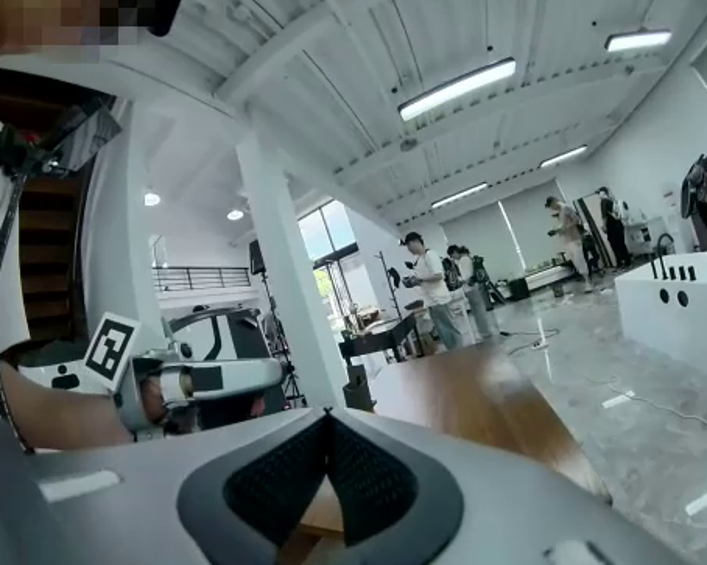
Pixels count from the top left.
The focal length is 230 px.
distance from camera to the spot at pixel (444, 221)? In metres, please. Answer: 4.78
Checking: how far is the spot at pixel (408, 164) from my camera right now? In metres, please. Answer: 3.29
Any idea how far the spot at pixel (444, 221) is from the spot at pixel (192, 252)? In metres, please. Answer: 6.21
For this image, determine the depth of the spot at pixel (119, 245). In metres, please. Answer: 0.79
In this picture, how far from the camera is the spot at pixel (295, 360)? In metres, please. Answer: 1.44
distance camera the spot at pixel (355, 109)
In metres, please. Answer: 2.02
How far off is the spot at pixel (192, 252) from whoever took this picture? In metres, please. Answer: 5.36
